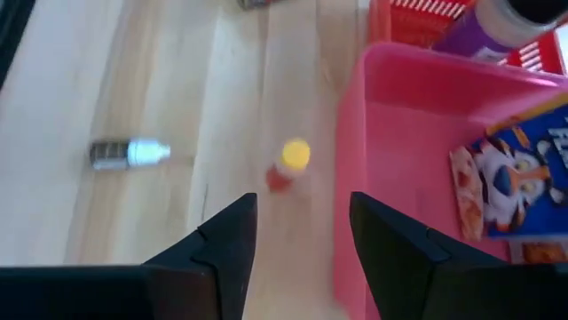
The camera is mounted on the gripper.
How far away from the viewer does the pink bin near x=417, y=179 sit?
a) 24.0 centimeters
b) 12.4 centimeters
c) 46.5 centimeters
a) 24.0 centimeters

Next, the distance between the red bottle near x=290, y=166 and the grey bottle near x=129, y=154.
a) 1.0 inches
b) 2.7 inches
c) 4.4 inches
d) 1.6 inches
c) 4.4 inches

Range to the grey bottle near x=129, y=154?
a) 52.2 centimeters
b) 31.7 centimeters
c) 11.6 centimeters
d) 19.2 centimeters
d) 19.2 centimeters

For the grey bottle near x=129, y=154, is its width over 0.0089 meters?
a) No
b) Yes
b) Yes

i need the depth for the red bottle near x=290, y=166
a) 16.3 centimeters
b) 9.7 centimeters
a) 16.3 centimeters

